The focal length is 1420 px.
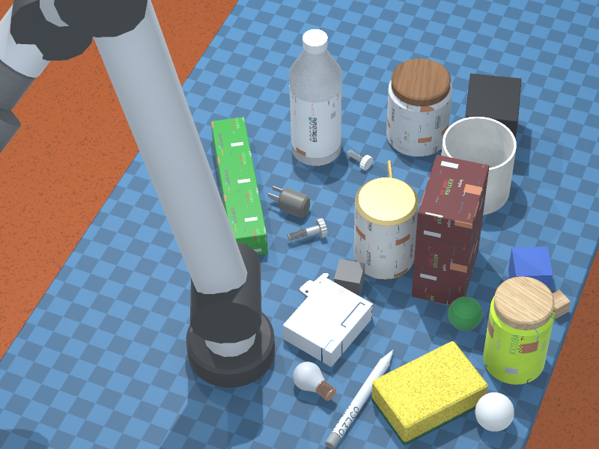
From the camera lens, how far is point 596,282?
2509 millimetres

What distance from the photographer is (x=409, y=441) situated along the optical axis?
156.6 centimetres

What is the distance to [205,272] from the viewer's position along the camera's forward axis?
1483mm

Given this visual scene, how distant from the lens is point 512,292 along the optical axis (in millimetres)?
1549

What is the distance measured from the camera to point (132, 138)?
9.022ft

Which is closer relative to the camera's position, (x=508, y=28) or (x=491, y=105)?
(x=491, y=105)

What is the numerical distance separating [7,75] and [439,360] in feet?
1.90

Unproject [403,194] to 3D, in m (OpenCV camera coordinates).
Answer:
(0.122, -0.034, 1.656)

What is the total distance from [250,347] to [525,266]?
0.34 metres

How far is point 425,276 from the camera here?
65.35 inches

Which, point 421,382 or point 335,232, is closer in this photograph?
point 421,382

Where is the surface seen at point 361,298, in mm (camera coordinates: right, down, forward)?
(72, 87, 1661)

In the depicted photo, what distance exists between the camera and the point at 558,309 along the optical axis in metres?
1.66

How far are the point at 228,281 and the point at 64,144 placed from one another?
1312 millimetres

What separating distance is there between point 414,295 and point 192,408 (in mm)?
300

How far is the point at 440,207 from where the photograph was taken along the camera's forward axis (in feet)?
5.19

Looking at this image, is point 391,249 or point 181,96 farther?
point 391,249
